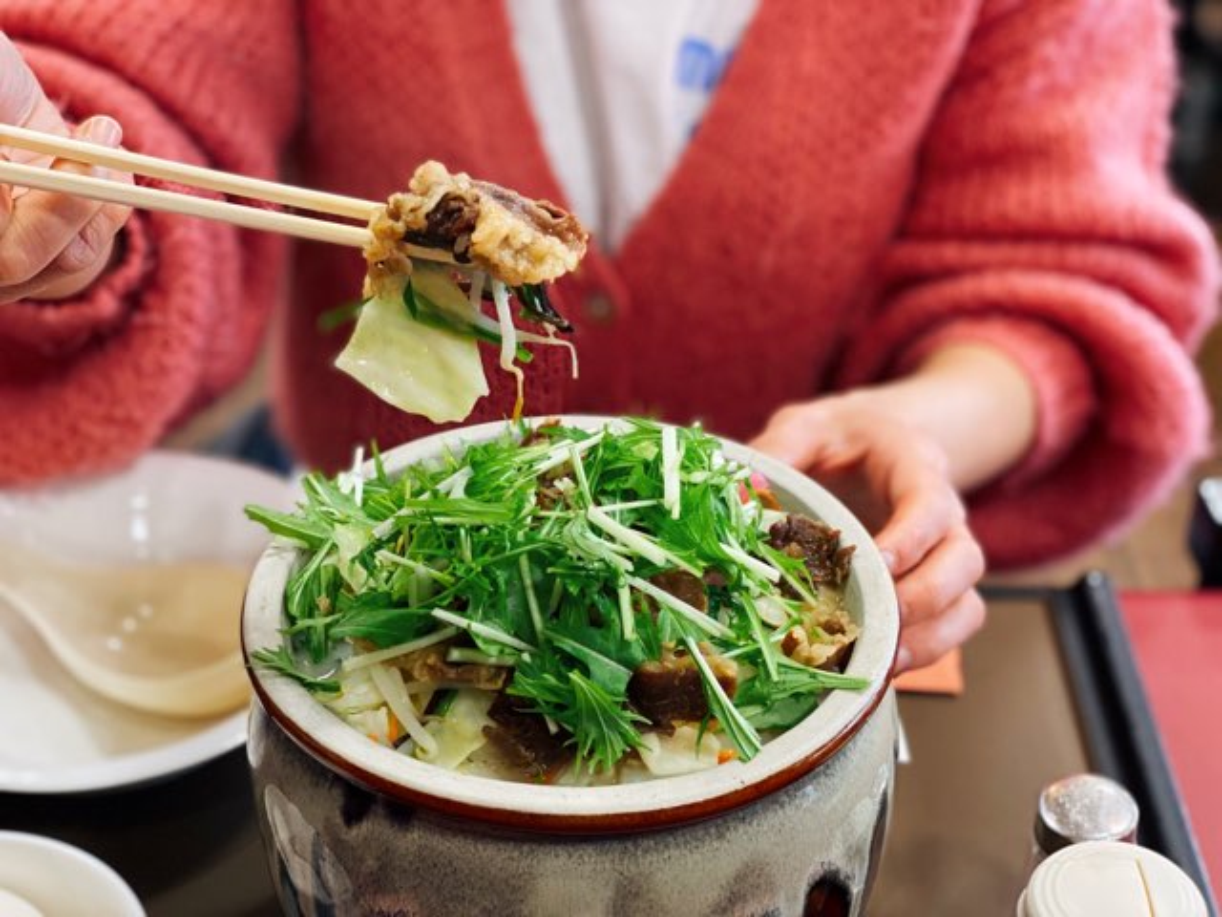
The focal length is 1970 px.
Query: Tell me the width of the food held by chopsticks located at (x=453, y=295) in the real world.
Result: 71 millimeters
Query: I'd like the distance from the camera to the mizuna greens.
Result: 558 millimeters
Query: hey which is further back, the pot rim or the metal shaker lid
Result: the metal shaker lid
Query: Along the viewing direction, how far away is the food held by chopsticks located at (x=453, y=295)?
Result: 577 millimeters
